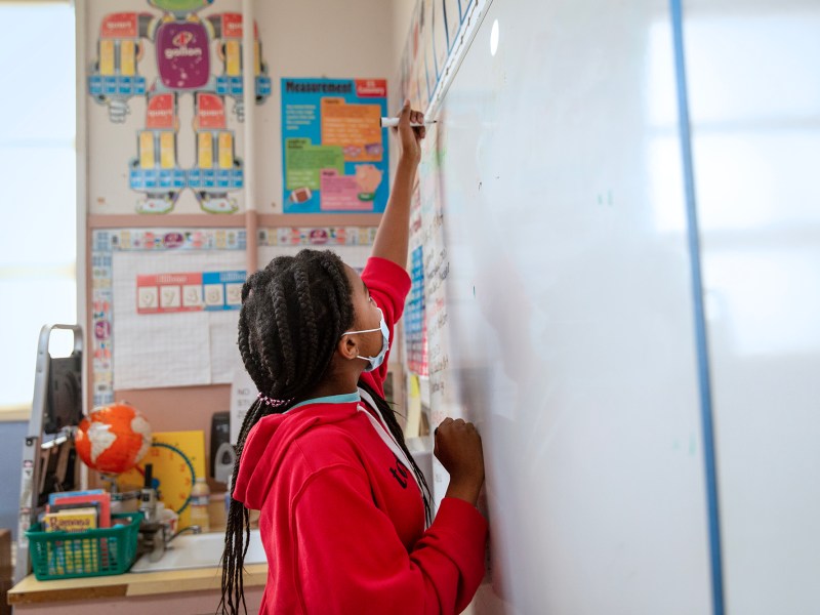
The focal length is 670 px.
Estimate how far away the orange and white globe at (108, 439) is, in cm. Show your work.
Endpoints: (74, 437), (152, 437)
Physical size ≈ 23.4 cm
Apparent size = 152 − 74 = 78 px
Depth = focal length × physical size ÷ apparent size = 670 × 23.4 ÷ 78 = 201.0 cm
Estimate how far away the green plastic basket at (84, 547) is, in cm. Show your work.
Endpoints: (29, 551), (138, 540)
Physical size ≈ 29.2 cm
Apparent size = √((138 − 29)² + (551 − 540)²) = 110 px
Depth = focal length × physical size ÷ apparent size = 670 × 29.2 ÷ 110 = 177.9 cm
